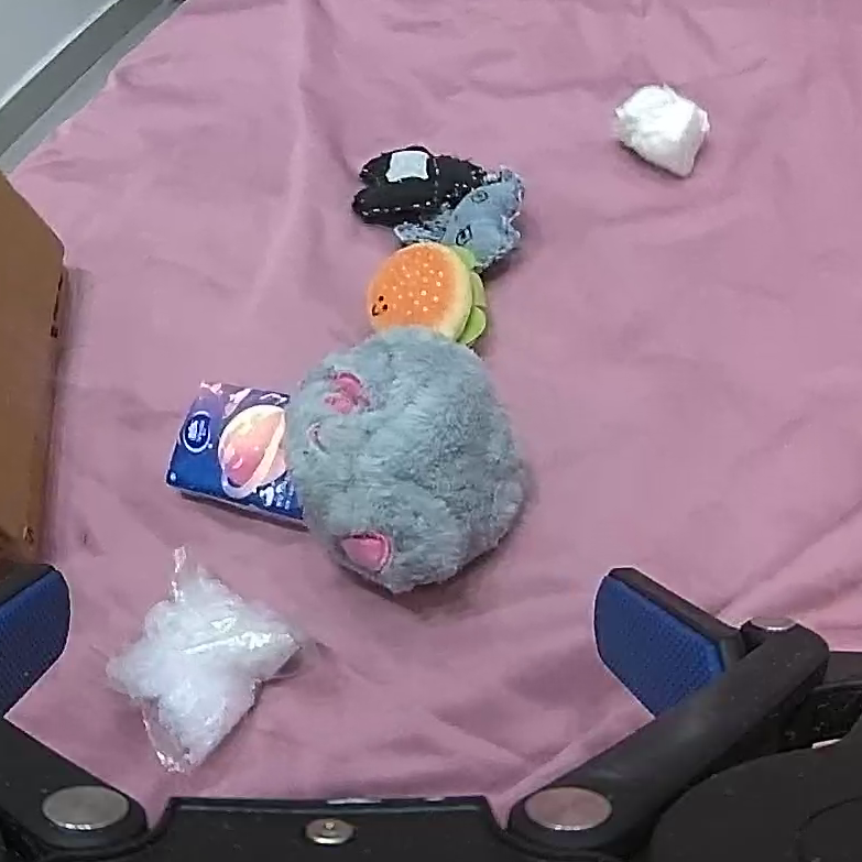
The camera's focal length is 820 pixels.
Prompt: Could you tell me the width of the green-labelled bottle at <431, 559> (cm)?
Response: Not visible

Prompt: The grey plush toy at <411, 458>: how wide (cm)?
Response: 7.8

